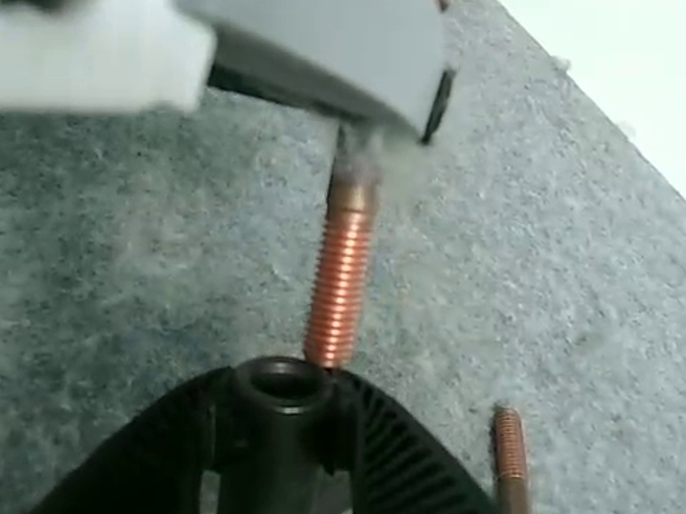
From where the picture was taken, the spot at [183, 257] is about 208 millimeters away.
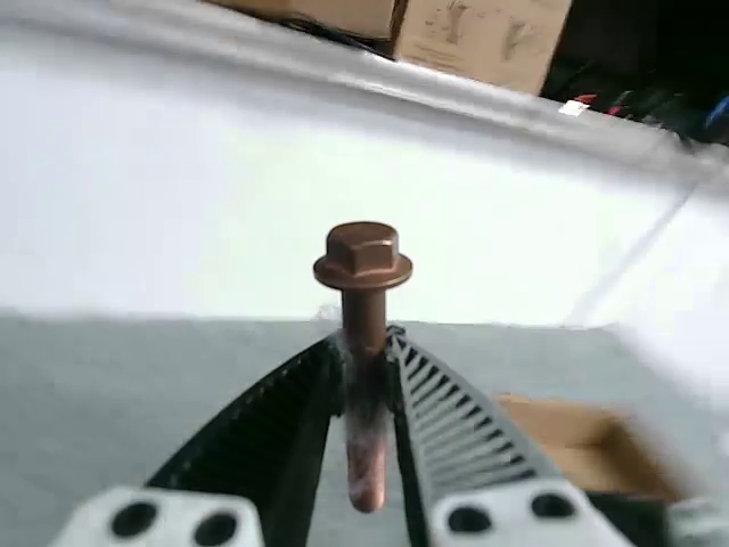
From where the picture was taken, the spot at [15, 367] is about 430 millimeters away.
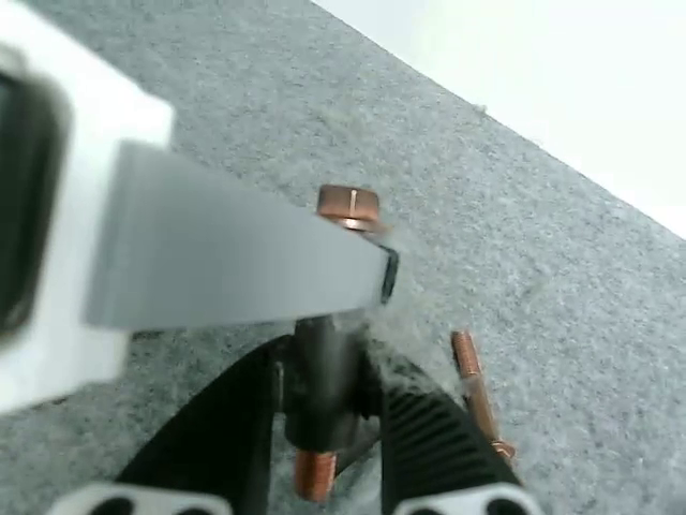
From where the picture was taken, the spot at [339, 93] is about 424 millimeters away.
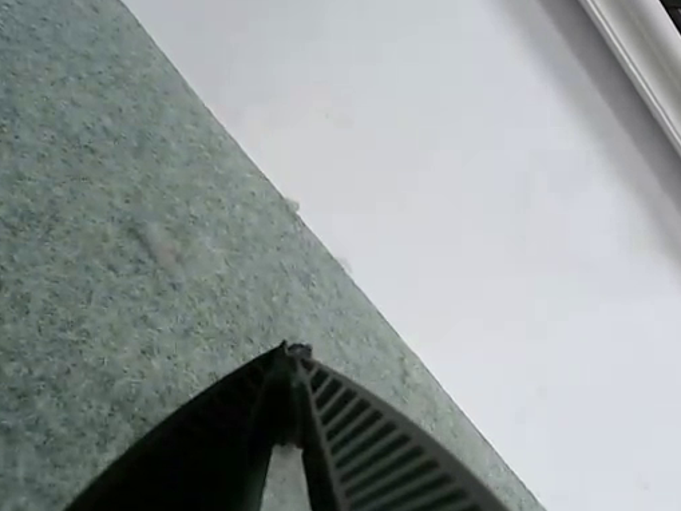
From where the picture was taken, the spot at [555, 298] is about 471 millimeters away.
